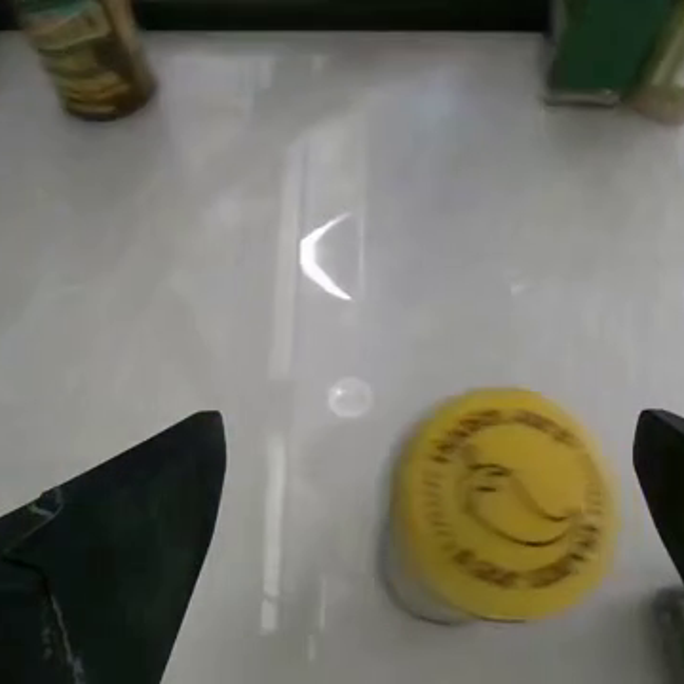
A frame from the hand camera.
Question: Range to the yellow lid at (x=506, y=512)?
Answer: About 0.127 meters

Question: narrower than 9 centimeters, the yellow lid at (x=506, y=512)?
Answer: Yes

